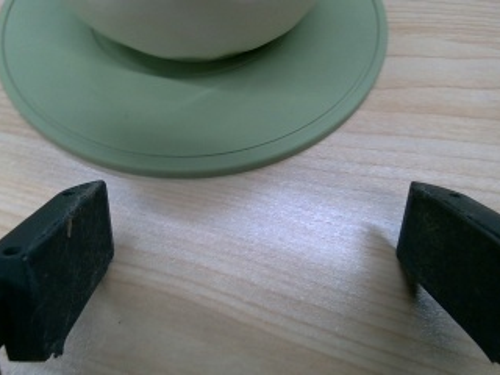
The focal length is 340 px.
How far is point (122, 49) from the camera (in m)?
0.131
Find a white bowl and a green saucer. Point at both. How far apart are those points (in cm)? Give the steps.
White bowl: pixel (174, 28), depth ≈ 9.2 cm
Green saucer: pixel (153, 116), depth ≈ 11.6 cm
Gap across the image ≈ 2.2 cm
Depth gap = 11.6 − 9.2 = 2.4 cm
Straight-line distance = √(gap across the image² + depth gap²) = √(2.2² + 2.4²) = 3.3 cm
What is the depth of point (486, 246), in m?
0.063
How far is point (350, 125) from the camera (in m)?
0.120
